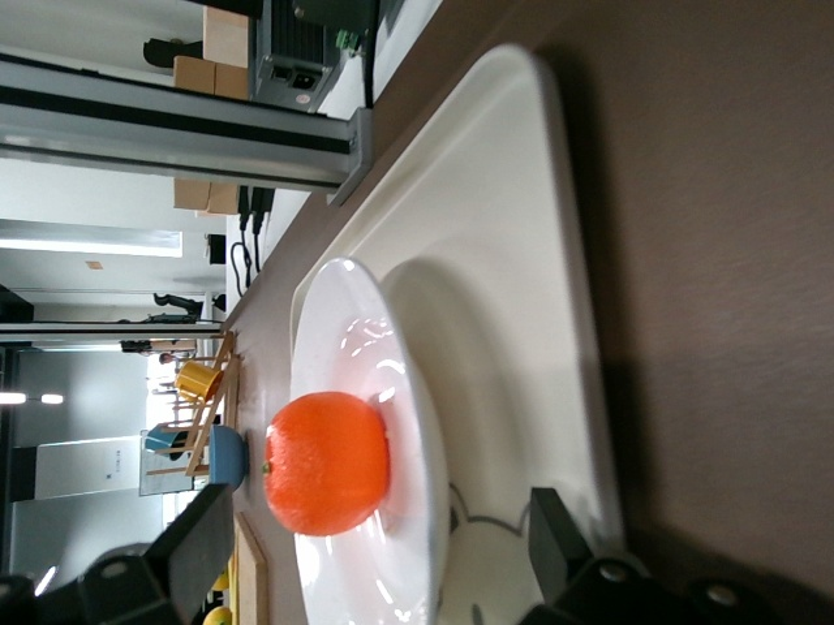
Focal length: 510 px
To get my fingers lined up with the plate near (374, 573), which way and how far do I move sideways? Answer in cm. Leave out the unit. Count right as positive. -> -1.4
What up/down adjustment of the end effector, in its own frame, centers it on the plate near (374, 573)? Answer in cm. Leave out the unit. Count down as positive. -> 9.6
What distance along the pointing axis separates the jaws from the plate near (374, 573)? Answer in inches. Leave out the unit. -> 4.1
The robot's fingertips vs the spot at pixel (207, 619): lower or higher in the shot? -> higher
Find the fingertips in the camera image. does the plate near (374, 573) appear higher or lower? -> lower
